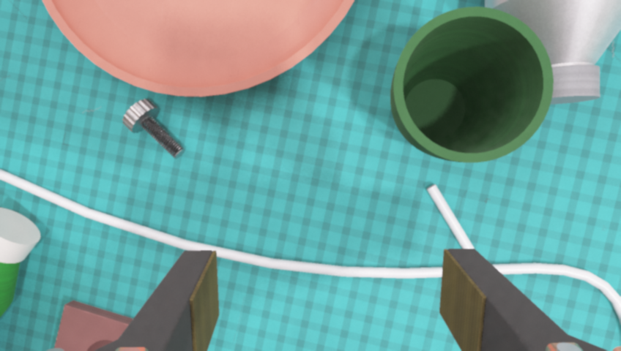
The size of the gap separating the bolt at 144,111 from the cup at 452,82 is 11.2cm.
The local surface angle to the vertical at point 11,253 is 32 degrees.
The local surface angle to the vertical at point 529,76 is 2 degrees.
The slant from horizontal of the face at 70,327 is 0 degrees.
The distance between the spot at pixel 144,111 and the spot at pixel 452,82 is 16.2cm.
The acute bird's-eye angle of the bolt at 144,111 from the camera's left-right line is 44 degrees.
